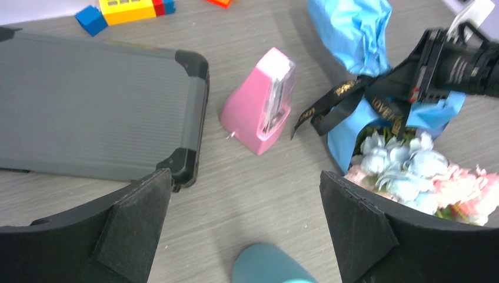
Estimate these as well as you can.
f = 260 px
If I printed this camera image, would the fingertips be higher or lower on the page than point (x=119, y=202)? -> higher
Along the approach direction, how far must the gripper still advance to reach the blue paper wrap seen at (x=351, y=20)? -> approximately 36.5 centimeters
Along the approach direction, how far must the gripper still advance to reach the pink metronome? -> approximately 18.5 centimeters
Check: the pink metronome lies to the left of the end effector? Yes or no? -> no
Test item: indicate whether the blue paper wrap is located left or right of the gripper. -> right
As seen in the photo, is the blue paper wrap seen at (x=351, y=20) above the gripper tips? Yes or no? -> yes
